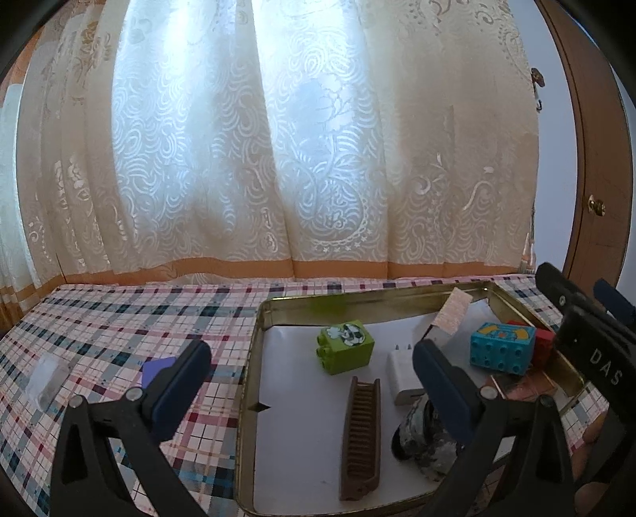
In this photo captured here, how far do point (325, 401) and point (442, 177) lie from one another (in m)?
0.326

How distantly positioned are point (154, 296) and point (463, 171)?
527 mm

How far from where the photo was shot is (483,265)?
1.203 feet

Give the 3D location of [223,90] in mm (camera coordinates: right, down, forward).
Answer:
(-115, -238, 238)

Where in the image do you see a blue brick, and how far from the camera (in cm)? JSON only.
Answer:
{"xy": [501, 346], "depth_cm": 15.8}

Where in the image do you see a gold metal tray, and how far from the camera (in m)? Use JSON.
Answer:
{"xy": [254, 350], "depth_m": 0.186}

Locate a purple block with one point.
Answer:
(153, 368)

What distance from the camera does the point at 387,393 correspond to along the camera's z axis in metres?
0.175

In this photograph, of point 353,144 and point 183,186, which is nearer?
point 353,144

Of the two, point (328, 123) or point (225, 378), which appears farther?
point (328, 123)

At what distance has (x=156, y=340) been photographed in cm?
24.8

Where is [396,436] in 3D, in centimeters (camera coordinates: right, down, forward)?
(5.9, 11.4, 13.4)

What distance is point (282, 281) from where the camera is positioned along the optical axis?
375 millimetres

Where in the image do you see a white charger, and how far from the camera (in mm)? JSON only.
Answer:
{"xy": [402, 372], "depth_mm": 175}

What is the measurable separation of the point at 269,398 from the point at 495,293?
28.8cm

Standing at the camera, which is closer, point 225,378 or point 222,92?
point 225,378

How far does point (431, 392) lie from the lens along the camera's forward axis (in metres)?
0.080

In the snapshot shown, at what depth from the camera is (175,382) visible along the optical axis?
0.231ft

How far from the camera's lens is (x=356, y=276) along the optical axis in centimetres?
37.9

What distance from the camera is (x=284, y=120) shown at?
27.6 cm

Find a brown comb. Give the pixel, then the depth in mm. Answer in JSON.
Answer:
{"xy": [360, 434], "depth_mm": 133}

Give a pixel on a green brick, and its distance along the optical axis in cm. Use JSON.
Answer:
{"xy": [346, 346], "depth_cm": 19.2}

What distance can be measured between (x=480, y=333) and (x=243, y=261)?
33.4 cm
